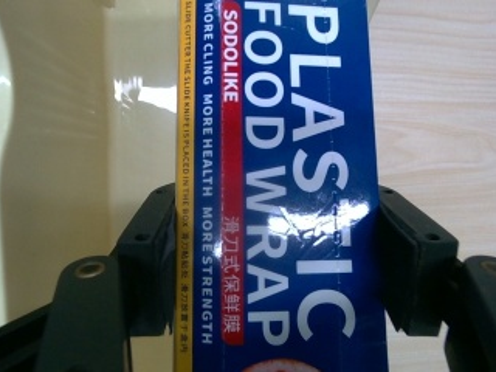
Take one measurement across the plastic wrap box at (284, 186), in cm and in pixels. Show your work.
True span ≈ 4.9 cm
Edges: (192, 186), (377, 186)
Span in pixels = 377 - 192 = 185 px
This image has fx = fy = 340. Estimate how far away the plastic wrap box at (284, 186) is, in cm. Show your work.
Distance from the camera = focal length × true span / span in pixels = 340 × 4.9 / 185 = 9.0 cm
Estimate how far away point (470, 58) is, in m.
0.324
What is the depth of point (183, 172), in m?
0.087
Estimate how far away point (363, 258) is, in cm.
8.5
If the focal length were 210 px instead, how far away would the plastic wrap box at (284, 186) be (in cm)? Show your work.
Distance from the camera = focal length × true span / span in pixels = 210 × 4.9 / 185 = 5.6 cm
